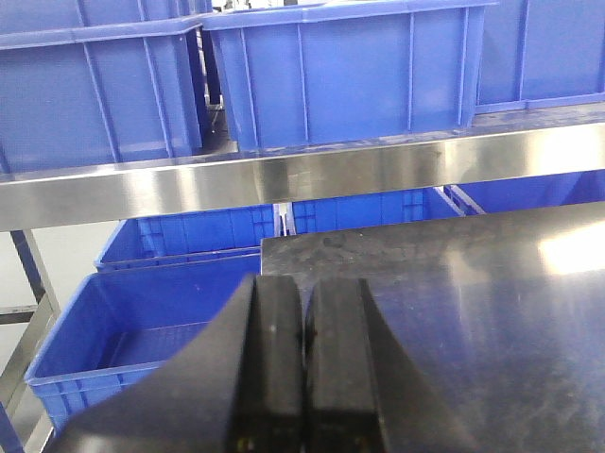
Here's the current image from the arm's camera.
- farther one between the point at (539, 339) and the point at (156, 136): point at (156, 136)
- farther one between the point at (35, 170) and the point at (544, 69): point at (544, 69)
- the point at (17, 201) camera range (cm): 54.3
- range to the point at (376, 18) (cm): 55.1
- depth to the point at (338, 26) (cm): 55.2
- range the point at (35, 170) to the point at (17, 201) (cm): 4.9
